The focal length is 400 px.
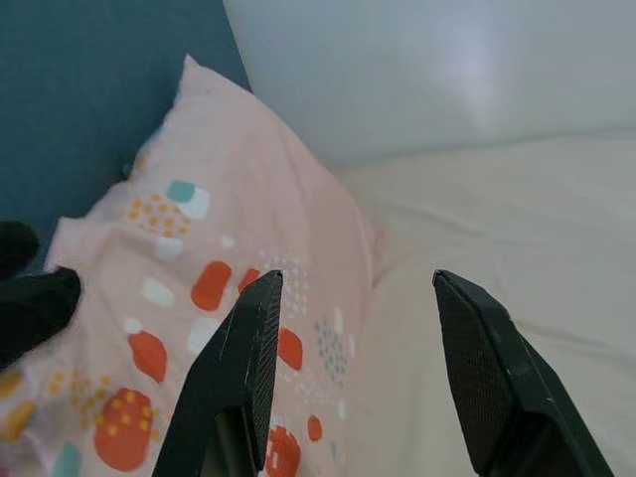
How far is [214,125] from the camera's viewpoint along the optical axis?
399 mm

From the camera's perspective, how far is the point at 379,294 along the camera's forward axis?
54.3 centimetres

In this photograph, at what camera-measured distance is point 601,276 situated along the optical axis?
0.479 metres

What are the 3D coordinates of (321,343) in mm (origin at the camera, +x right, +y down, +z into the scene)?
(1, 96, 345)

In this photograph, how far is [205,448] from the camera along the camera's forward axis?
6.1 centimetres

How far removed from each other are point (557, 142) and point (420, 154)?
0.259 meters

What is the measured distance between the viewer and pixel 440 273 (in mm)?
110

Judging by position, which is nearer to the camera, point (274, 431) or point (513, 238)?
point (274, 431)

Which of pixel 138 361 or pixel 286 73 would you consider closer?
pixel 138 361

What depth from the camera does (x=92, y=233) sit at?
251 millimetres

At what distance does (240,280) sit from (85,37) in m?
0.289

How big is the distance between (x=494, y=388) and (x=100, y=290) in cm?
22.6

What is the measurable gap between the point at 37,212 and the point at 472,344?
0.346 metres

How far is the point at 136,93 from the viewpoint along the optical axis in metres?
0.441

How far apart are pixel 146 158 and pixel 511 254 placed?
1.534ft

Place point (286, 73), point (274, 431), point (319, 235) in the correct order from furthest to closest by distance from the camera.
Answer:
point (286, 73) > point (319, 235) > point (274, 431)

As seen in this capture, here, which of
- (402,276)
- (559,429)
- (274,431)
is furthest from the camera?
(402,276)

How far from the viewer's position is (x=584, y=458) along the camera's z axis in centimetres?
6.1

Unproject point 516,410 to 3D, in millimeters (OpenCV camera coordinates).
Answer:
(34, 30, 68)

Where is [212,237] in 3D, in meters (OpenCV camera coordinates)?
(-0.081, 0.003, 0.299)

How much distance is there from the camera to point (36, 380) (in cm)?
17.8

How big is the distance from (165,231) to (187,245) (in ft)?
0.064

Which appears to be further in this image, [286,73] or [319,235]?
[286,73]
